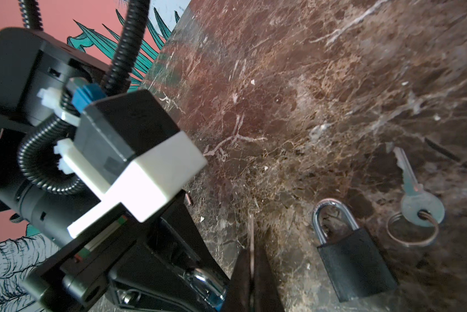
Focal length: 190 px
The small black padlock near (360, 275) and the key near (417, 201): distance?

Approx. 4.6 cm.

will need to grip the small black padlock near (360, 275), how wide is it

Approx. 3.0 cm.

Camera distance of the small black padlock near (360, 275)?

Approx. 9.8 cm.

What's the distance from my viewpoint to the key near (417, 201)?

Approx. 9.6 cm.

